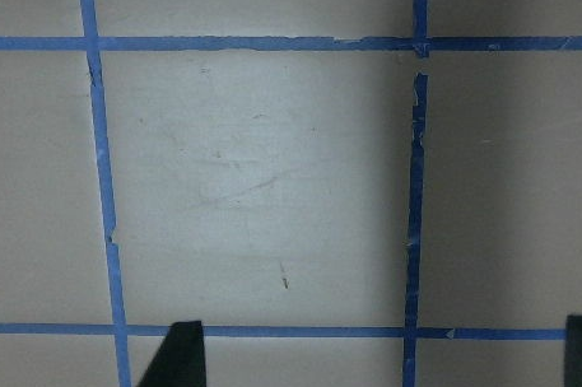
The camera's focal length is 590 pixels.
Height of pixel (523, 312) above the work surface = 0.0 cm
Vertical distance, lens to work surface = 42.9 cm
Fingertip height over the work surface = 28.8 cm
